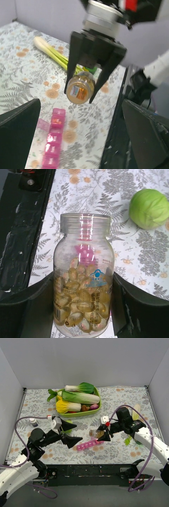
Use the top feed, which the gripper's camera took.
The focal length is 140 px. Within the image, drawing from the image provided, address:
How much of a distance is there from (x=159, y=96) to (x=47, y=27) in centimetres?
71.2

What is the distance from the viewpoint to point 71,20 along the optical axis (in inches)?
29.76

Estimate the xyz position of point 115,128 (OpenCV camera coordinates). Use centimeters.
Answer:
(10.5, 15.0, 47.6)

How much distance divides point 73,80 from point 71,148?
0.240 meters

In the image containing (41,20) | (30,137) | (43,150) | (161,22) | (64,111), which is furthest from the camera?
(41,20)

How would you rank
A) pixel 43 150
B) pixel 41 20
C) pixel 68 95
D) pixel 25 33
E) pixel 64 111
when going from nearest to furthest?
pixel 68 95, pixel 43 150, pixel 64 111, pixel 25 33, pixel 41 20

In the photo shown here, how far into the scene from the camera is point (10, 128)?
0.290 ft

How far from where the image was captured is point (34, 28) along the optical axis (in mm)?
860

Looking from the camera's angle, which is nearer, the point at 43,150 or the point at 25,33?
the point at 43,150

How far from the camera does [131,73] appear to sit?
2.421ft

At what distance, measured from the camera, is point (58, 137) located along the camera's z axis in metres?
0.386

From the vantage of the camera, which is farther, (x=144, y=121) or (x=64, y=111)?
(x=64, y=111)

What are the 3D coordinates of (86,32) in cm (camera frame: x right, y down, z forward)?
(0.4, -9.1, 24.8)

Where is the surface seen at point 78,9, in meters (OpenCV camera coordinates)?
(-0.030, -0.379, 0.711)

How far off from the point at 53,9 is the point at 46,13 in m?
0.051

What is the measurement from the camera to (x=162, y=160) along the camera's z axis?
0.076 m

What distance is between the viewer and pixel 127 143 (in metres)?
0.448

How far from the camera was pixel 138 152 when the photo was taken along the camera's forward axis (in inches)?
4.25

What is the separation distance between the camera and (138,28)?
2.224ft

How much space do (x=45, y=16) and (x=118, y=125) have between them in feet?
2.279

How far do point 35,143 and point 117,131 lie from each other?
0.260m

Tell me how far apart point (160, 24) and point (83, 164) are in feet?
2.132
